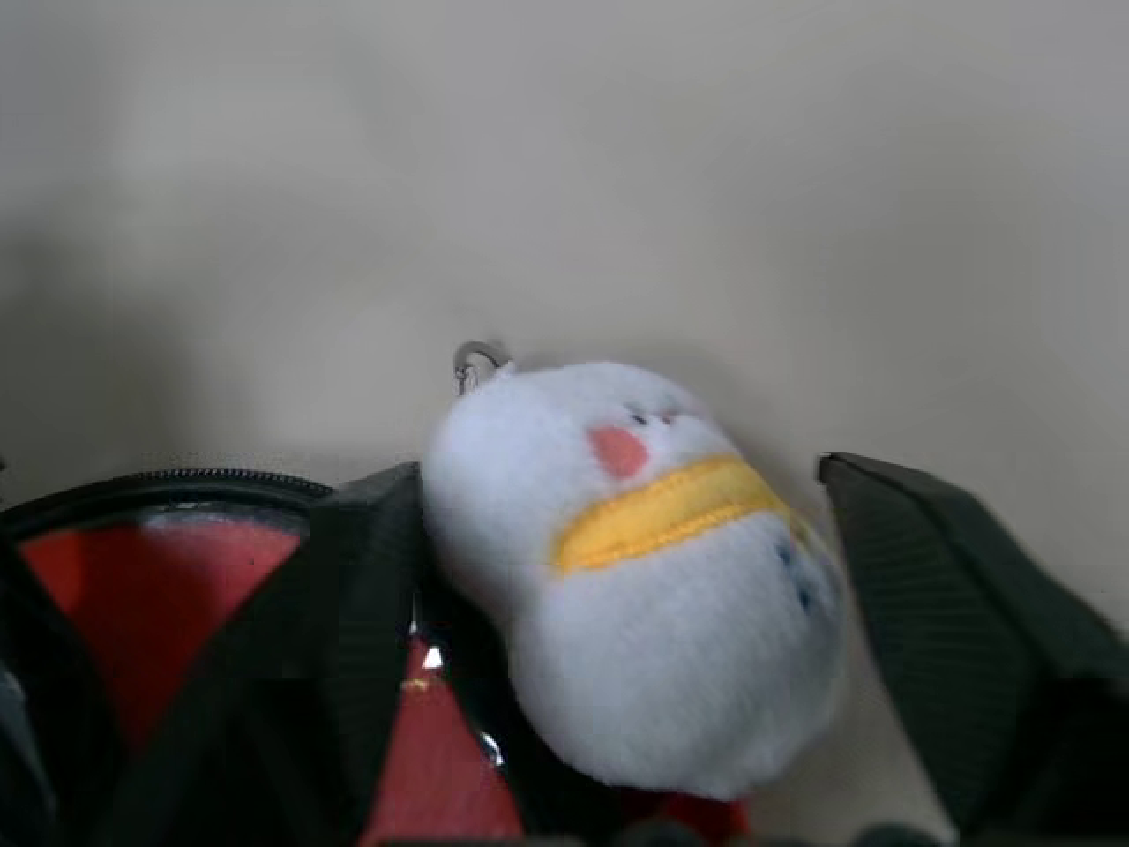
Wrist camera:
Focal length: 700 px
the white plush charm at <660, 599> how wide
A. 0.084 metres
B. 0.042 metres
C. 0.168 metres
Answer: B
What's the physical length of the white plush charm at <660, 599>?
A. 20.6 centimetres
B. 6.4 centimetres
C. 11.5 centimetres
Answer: B
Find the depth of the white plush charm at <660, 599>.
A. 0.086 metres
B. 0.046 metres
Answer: A
